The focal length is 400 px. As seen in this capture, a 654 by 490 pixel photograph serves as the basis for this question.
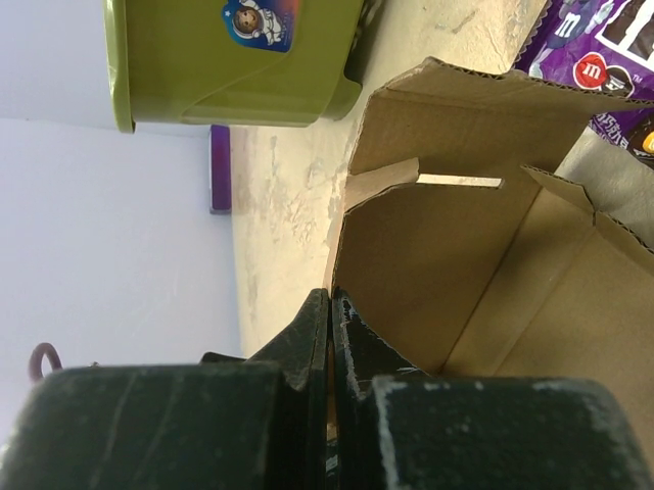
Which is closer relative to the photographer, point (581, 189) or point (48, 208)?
point (581, 189)

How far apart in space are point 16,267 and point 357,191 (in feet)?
2.720

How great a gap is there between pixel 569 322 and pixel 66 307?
815 millimetres

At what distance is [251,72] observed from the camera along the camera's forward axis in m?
0.257

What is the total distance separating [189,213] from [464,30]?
2.491ft

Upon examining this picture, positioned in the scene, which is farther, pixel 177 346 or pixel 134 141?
pixel 134 141

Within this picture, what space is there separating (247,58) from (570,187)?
0.660 ft

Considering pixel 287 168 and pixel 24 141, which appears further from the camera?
pixel 24 141

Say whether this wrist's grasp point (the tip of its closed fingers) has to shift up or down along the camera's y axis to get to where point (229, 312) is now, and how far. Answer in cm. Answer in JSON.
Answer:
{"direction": "down", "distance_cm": 10.9}

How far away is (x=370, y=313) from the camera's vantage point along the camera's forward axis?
0.521 ft

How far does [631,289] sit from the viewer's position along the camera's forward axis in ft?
0.416

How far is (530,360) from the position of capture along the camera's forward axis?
0.161m

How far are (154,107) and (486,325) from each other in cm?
23.4

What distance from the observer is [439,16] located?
0.219 meters

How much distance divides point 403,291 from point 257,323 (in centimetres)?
52.0

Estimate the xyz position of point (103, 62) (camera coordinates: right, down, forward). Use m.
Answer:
(-0.396, -0.322, 0.679)

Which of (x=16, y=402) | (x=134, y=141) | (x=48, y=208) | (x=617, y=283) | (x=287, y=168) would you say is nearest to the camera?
(x=617, y=283)

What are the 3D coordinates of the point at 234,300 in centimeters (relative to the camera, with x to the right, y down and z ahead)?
(-20.9, 10.3, 83.6)

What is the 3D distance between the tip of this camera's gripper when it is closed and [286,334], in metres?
0.051

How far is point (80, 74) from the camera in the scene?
2.273ft

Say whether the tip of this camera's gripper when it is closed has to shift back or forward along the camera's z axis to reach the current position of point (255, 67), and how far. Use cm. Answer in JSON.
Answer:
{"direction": "forward", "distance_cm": 10.6}

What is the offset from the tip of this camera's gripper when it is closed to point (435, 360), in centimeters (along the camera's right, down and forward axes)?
(5.2, 3.7, 5.1)

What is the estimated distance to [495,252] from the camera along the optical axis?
166 mm

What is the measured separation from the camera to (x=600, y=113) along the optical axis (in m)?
0.123

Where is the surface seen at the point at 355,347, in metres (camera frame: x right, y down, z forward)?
(0.004, 0.022, 0.091)

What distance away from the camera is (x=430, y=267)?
6.21 inches

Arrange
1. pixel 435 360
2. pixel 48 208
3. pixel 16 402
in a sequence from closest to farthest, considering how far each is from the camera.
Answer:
1. pixel 435 360
2. pixel 16 402
3. pixel 48 208
